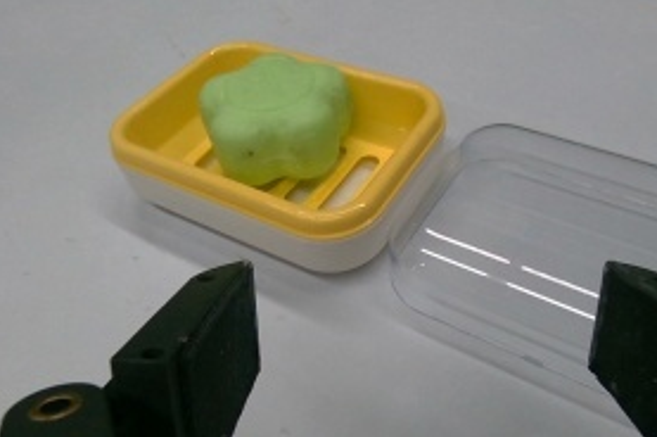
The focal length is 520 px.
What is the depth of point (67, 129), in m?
0.28
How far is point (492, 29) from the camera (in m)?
0.32
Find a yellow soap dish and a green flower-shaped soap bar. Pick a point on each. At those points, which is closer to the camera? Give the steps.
Yellow soap dish: at (316, 222), depth ≈ 18.1 cm
Green flower-shaped soap bar: at (276, 105), depth ≈ 20.5 cm
Depths: 18.1 < 20.5
Closer: yellow soap dish
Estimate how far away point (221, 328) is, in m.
0.08
